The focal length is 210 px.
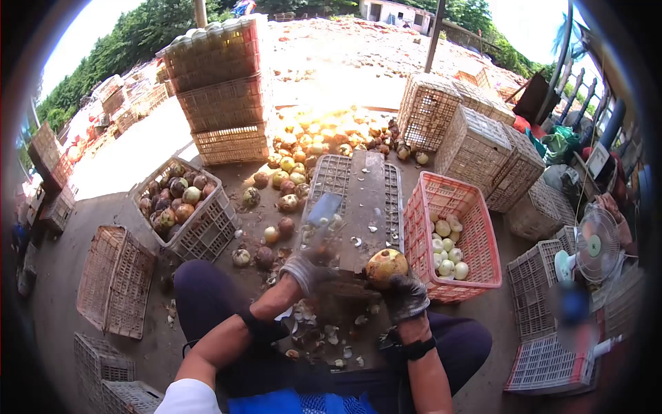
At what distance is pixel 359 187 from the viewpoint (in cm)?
74.8

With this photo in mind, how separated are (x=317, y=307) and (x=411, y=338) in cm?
50.2

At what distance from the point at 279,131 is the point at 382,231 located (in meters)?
0.92

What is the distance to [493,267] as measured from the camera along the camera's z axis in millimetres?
637

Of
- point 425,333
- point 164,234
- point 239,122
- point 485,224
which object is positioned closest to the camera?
point 425,333

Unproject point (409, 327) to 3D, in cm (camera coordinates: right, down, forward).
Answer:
(14.7, 20.0, 33.2)

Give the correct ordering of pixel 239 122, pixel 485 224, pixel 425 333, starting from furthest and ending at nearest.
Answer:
pixel 239 122, pixel 485 224, pixel 425 333

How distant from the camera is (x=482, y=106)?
3.281 ft

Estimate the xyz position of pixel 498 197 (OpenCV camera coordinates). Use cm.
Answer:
(102.3, -12.7, 97.9)

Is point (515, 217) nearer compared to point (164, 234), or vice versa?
point (164, 234)

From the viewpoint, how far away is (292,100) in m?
1.62

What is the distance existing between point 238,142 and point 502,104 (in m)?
1.88

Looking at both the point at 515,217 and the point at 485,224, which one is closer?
the point at 485,224

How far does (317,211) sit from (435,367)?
0.56 meters

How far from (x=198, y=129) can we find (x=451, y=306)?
5.125 ft

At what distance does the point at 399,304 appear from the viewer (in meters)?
0.34

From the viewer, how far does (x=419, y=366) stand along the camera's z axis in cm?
29.4

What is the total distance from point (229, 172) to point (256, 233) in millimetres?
462

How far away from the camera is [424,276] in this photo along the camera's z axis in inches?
25.19

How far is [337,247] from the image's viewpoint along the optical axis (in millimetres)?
628

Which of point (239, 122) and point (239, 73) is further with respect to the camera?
point (239, 122)

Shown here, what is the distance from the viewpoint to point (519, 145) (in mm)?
723

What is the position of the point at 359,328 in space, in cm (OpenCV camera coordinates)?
(11.5, 42.9, 74.2)
